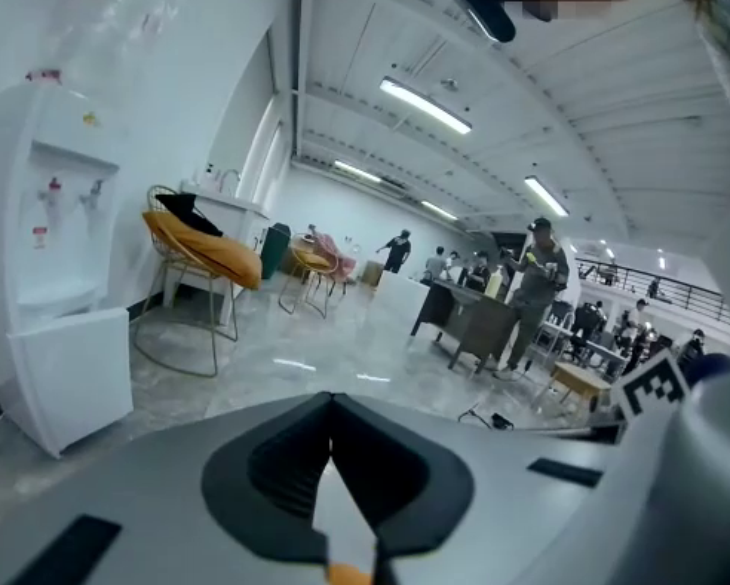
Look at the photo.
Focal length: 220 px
Is point (141, 135) nearer the camera than point (310, 153), or is it the reverse? Answer: Point (141, 135)
how far point (310, 153) from point (517, 245)
Give it in metres. Roughly is fine. Answer: 5.3 meters
If you measured from the camera, would point (447, 146) or point (282, 159) be closer? Answer: Point (447, 146)
Are the camera and point (385, 321) separated by more than 5 meters? Reply YES or NO. Answer: NO
What's farther from the viewpoint: point (517, 245) or point (125, 293)? Answer: Point (517, 245)
Roughly how far is point (447, 146) from point (141, 135) in the actual scene in metres? Roughly is fine. Answer: 4.0 meters
